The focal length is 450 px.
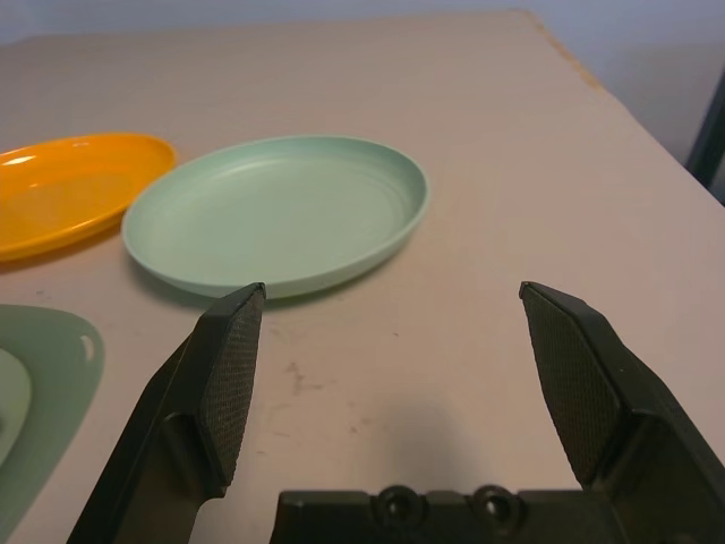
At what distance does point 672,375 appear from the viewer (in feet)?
0.624

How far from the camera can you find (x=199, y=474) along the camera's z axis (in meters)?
0.089

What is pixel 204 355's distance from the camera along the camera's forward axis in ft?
0.306

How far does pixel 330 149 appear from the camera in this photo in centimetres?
35.6

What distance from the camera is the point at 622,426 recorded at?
78 mm

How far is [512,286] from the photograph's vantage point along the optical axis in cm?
24.3

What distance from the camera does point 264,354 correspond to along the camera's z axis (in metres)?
0.212

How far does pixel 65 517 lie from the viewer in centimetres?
16.0

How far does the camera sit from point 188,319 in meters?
0.239
